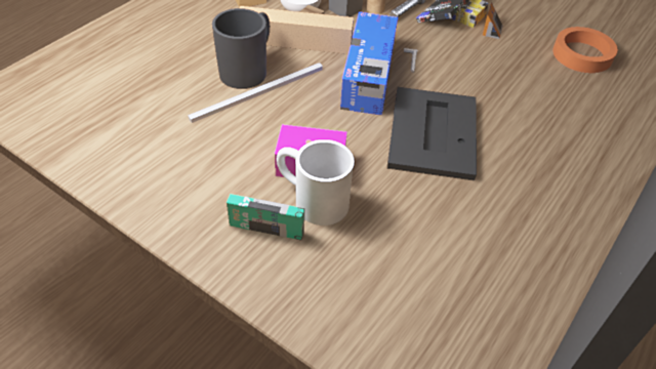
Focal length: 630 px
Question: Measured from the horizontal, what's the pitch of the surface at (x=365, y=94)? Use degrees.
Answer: 90

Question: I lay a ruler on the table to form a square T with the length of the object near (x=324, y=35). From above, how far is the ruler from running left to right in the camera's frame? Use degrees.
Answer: 86

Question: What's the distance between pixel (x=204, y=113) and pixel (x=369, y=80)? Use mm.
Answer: 249

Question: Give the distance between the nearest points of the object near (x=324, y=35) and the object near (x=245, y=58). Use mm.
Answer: 13

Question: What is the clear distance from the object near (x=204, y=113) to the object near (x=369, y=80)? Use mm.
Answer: 44

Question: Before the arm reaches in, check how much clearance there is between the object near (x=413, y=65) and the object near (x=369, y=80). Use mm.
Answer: 18

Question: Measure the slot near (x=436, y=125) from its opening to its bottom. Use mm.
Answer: 11

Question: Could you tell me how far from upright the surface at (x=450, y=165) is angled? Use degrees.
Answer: 89

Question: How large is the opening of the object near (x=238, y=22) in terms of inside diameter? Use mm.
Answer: 72

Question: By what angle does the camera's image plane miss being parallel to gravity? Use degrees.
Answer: 48

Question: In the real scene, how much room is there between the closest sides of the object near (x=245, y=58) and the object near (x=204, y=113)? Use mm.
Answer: 13

